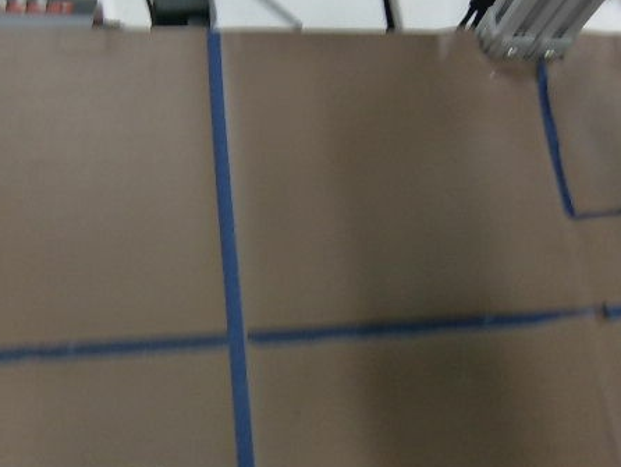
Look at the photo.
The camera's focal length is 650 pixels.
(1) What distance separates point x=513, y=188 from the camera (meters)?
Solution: 0.47m
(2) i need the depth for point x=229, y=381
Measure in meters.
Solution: 0.39m
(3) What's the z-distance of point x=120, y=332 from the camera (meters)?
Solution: 0.39m
